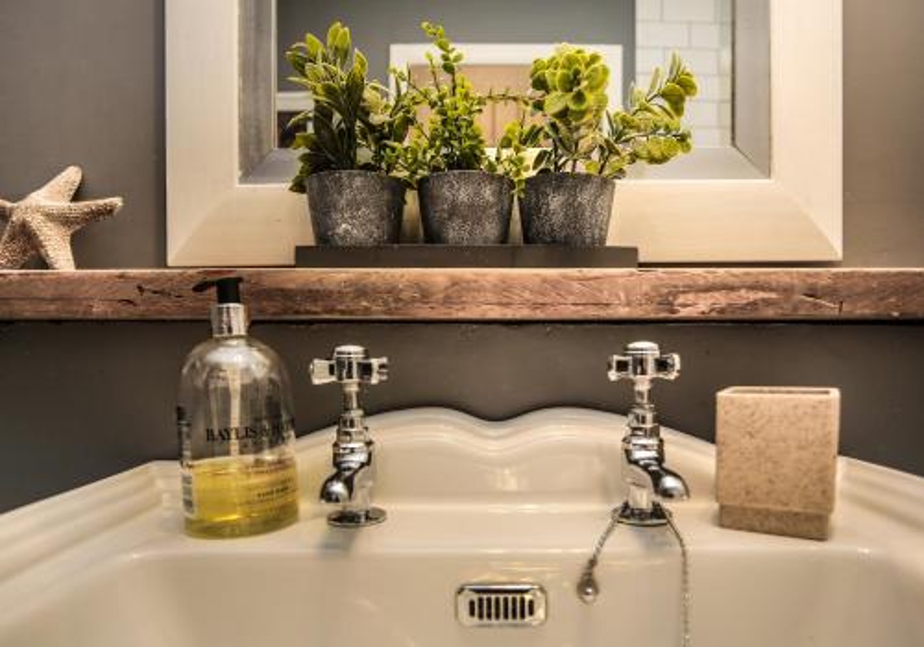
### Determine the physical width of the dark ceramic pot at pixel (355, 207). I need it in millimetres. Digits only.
83

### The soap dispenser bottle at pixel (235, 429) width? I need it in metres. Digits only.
0.090

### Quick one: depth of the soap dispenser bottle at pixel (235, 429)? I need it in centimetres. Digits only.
67.4

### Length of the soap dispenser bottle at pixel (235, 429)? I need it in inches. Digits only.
7.9

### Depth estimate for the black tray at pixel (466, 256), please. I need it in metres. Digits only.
0.754

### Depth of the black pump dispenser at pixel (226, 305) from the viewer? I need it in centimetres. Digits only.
66.4

